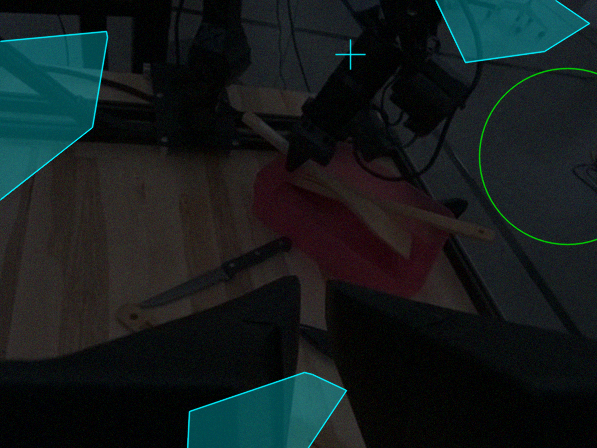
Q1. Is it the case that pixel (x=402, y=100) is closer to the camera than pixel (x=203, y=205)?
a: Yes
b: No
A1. a

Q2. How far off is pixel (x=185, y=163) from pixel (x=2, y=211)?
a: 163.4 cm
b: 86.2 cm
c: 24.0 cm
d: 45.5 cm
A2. c

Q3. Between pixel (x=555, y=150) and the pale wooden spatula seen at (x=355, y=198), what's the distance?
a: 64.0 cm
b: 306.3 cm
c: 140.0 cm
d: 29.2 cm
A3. b

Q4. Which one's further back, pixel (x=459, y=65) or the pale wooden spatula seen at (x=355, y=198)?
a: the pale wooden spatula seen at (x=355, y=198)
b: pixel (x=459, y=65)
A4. b

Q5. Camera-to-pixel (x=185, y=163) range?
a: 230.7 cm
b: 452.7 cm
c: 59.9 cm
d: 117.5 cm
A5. c

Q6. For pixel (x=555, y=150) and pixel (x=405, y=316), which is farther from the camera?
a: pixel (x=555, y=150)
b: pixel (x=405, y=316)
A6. a

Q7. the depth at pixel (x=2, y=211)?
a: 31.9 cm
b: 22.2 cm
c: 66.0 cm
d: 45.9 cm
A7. d

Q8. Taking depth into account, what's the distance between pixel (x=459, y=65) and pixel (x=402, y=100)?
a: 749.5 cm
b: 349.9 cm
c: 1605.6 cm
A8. b

